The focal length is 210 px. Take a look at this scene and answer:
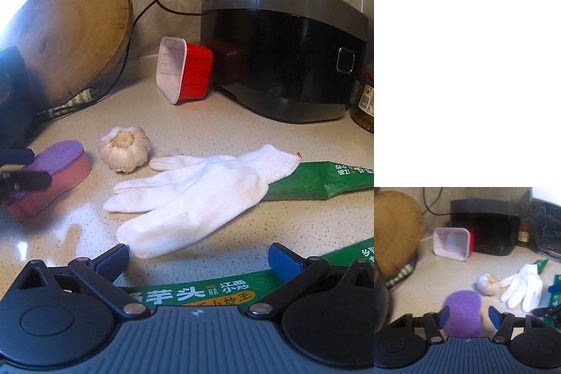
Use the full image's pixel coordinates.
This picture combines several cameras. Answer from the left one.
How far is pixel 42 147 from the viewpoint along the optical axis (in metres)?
0.291

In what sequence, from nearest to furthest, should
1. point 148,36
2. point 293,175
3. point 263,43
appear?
point 293,175 → point 263,43 → point 148,36

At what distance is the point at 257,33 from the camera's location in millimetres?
241

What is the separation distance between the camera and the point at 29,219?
17.9 centimetres

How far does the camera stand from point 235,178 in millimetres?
153

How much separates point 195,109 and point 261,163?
19.6 cm

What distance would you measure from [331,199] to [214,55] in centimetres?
31.3

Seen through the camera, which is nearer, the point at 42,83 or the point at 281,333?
the point at 281,333

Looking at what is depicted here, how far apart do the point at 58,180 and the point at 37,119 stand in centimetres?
26.8

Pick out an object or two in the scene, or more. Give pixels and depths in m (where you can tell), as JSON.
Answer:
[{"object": "black cooker", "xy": [282, 57], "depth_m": 0.239}, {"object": "green wrapper", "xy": [196, 291]}, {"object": "counter", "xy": [225, 121], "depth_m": 0.298}]

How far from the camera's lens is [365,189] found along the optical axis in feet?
0.634

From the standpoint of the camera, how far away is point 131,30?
0.341 meters

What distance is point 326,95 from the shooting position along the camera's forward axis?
0.833ft

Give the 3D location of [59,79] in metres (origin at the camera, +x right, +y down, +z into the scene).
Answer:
(-0.261, -0.223, 0.345)

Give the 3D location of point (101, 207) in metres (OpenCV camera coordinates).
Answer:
(-0.079, 0.018, 0.186)

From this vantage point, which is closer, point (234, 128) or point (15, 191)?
point (15, 191)

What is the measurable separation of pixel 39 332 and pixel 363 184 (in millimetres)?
266

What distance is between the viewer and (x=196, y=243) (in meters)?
0.158
